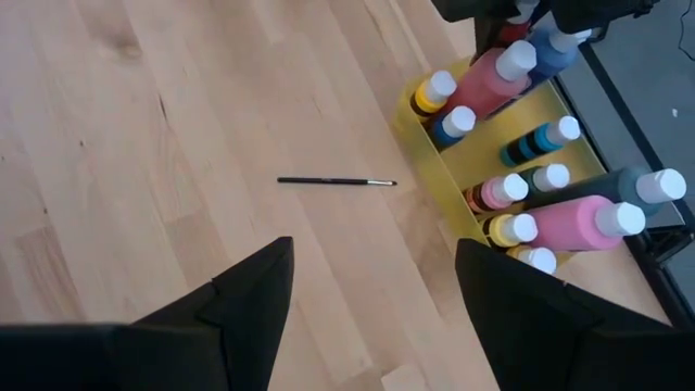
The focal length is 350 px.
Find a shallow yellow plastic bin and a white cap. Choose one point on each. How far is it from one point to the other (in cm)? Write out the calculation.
Shallow yellow plastic bin: at (513, 124), depth ≈ 48.0 cm
White cap: at (662, 186), depth ≈ 30.4 cm
Offset in the image plane ≈ 10.0 cm
Depth offset = 48.0 - 30.4 = 17.6 cm
Straight-line distance = sqrt(offset in the image plane^2 + depth offset^2) = sqrt(10.0^2 + 17.6^2) = 20.2 cm
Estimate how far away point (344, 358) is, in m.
0.38
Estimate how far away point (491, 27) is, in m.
0.32
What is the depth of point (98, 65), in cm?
38.9
